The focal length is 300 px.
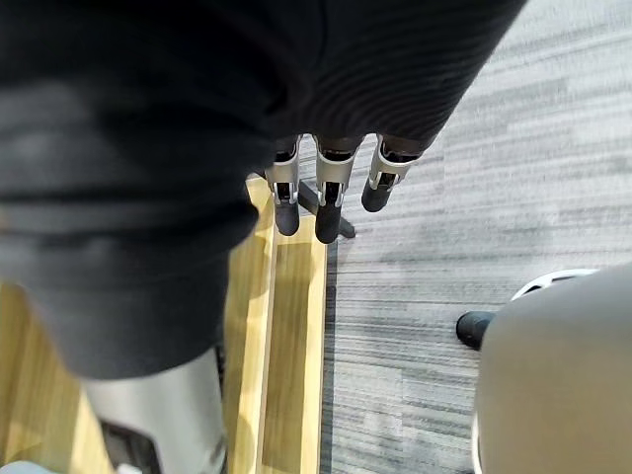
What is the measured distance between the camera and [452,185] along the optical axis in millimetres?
574

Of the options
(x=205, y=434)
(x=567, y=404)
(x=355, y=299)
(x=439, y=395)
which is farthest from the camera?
(x=355, y=299)

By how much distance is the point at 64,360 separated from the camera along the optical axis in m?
0.05

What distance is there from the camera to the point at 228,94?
1.76 inches

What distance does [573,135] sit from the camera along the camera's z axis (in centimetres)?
49.9

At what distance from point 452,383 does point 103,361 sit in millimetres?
578

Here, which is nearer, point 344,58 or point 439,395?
point 344,58

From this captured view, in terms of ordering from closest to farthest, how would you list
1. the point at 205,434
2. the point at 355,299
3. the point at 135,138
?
the point at 135,138 < the point at 205,434 < the point at 355,299

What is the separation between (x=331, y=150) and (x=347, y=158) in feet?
0.04

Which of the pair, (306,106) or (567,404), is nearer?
(306,106)

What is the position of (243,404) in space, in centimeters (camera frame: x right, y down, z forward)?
(-8.3, 20.0, 38.6)

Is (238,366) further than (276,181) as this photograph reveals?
Yes

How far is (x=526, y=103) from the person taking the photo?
0.54m

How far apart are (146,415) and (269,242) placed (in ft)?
1.24

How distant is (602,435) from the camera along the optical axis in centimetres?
11.4

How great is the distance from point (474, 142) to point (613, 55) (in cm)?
25.5

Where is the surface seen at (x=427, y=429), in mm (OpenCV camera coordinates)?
(206, 309, 513)

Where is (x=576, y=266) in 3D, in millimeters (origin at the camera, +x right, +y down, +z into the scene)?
(422, 25, 464)

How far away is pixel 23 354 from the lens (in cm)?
34.5

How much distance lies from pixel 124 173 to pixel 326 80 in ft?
0.13

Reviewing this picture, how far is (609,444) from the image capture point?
4.34 inches

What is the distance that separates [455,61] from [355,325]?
0.59 metres

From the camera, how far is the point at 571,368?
134 millimetres
